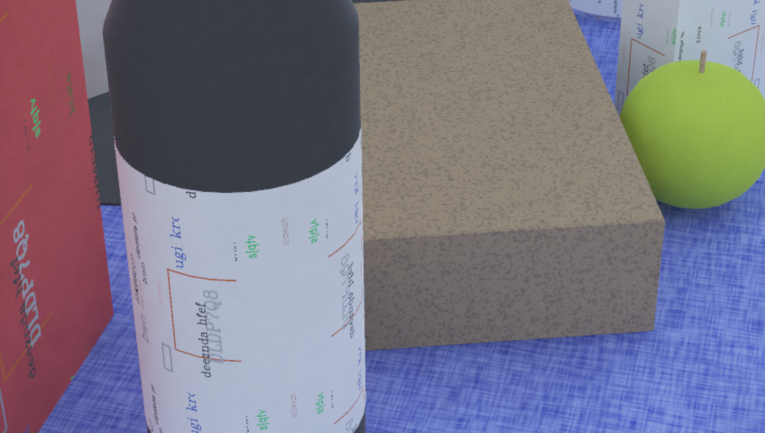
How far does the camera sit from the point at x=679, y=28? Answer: Roughly 75.0 cm from the viewpoint.
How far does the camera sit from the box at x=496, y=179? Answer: Roughly 66.3 cm from the viewpoint.
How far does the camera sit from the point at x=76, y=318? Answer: Roughly 64.3 cm from the viewpoint.
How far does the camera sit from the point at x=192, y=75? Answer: Roughly 46.3 cm from the viewpoint.
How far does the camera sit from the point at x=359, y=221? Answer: Roughly 52.4 cm from the viewpoint.
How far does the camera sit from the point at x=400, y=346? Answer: Roughly 65.9 cm from the viewpoint.
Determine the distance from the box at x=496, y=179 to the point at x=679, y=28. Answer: 14.3 cm or so.
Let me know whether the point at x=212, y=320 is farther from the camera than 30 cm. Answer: Yes.
